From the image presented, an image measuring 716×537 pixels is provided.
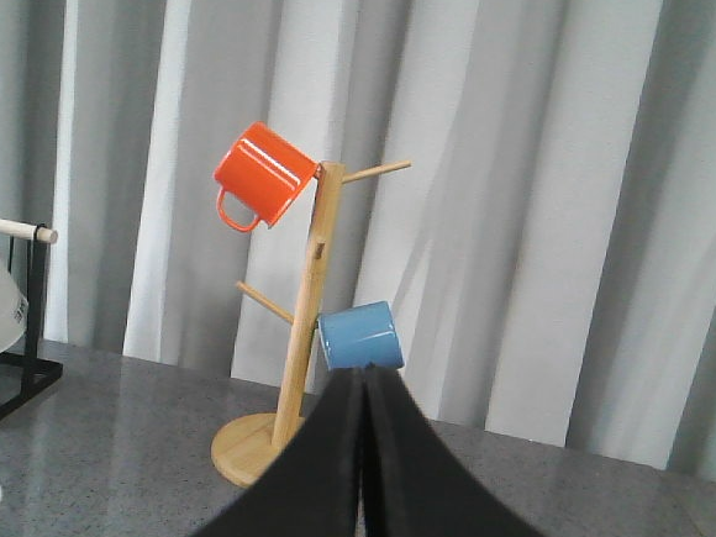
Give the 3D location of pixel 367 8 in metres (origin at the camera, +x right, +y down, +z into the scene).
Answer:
(0.010, -0.281, 0.657)

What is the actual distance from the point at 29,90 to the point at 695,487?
885 millimetres

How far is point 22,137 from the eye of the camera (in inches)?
28.43

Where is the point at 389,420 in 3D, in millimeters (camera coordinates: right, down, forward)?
(5, 23, 91)

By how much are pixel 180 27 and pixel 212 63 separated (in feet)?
0.17

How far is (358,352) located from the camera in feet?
1.79

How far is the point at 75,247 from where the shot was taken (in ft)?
2.41

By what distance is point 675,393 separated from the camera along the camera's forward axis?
69.9 cm

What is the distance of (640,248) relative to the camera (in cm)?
67.4

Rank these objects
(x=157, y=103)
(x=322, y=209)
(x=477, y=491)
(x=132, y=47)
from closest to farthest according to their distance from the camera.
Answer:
(x=477, y=491) → (x=322, y=209) → (x=157, y=103) → (x=132, y=47)

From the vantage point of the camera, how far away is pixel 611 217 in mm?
647

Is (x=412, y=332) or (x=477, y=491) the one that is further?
(x=412, y=332)

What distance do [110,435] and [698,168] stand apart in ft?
2.12

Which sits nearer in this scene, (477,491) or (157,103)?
(477,491)

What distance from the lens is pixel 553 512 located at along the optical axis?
23.32 inches

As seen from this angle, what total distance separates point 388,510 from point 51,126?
773 mm

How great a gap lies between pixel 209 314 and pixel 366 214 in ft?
0.76

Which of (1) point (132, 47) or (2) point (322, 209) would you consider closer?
(2) point (322, 209)

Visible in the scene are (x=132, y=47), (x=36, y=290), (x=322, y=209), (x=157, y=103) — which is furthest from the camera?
(x=132, y=47)

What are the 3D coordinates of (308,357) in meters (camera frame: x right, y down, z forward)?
(-0.048, 0.085, 0.581)

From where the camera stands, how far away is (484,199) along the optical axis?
67.9cm

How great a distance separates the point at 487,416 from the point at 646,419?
18.0cm

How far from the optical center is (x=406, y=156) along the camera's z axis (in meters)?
0.67
